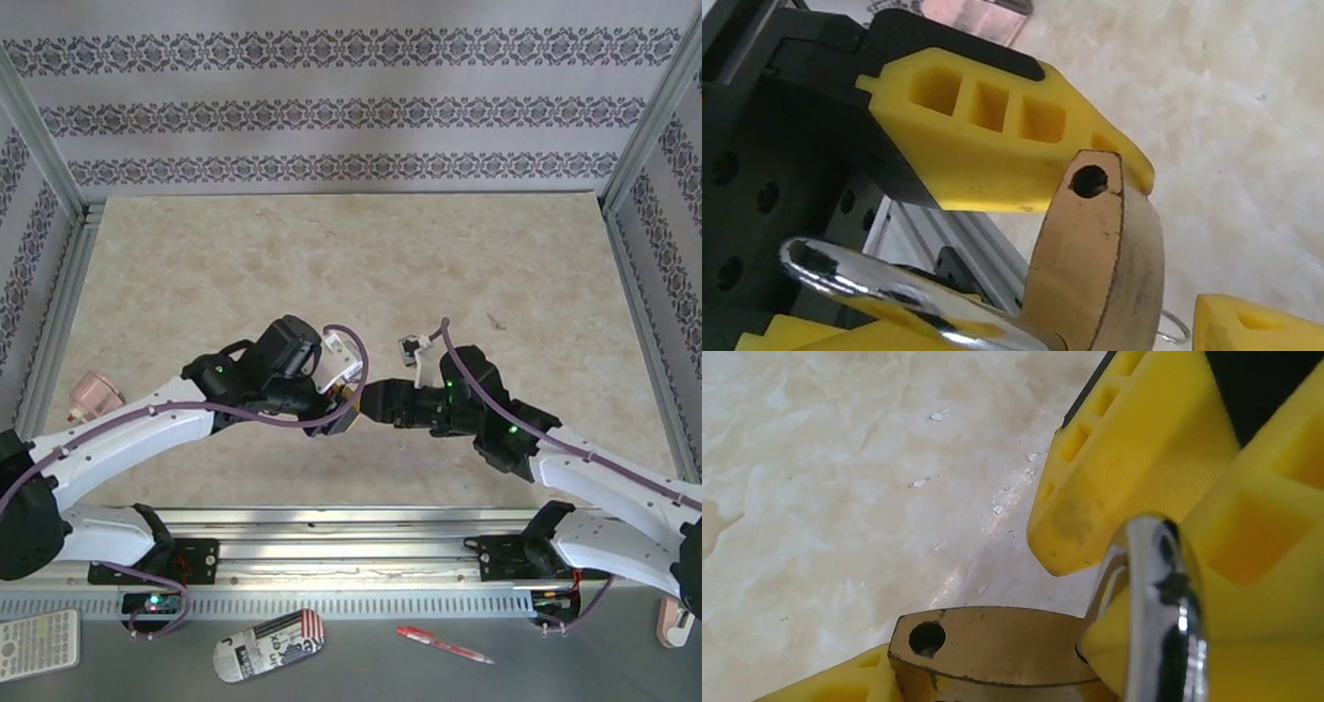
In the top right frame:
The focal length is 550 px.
In 3D, how far are the fingertips from the brass padlock near (1094, 288) in centimeters?
0.7 centimeters
